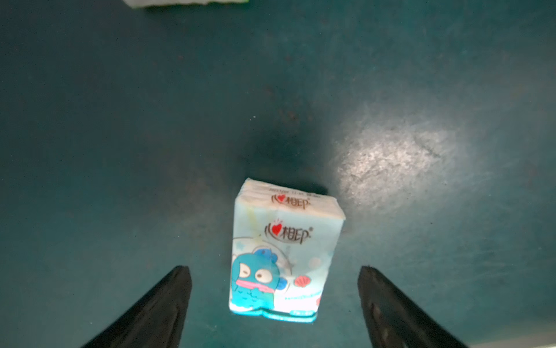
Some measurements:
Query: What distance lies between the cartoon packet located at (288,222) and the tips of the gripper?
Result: About 2.8 centimeters.
